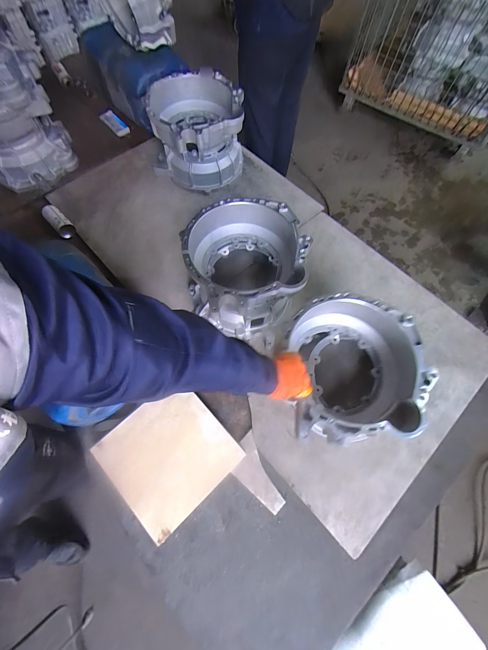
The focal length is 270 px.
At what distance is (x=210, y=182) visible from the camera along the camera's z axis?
1.145m

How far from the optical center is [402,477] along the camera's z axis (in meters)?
0.734

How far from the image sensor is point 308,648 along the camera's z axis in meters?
0.604

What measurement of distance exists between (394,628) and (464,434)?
52.3 centimetres

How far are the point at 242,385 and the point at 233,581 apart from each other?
1.814ft

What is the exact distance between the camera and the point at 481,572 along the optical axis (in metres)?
1.009

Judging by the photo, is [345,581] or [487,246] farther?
[487,246]

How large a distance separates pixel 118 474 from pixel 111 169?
1.280 meters

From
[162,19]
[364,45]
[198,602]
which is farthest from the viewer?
[364,45]

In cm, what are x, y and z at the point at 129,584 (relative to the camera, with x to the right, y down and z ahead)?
(-38.5, 87.1, 92.0)

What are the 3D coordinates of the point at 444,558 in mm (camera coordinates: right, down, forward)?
(730, 852, 1001)

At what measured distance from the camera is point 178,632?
0.869m

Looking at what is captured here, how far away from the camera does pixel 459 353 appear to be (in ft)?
2.870

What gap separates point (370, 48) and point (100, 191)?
1.657 metres

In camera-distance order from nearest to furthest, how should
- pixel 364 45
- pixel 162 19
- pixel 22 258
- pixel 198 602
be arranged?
pixel 22 258 → pixel 198 602 → pixel 162 19 → pixel 364 45

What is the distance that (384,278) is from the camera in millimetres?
978

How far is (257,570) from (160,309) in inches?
27.77

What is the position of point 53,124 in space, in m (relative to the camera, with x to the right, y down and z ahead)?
(-0.798, -0.842, 1.149)

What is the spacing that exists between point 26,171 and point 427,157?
89.17 inches

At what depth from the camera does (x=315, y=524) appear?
69.4 cm

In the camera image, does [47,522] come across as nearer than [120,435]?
No

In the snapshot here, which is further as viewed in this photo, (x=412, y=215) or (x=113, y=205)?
(x=412, y=215)

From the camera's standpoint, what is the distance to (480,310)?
4.697ft
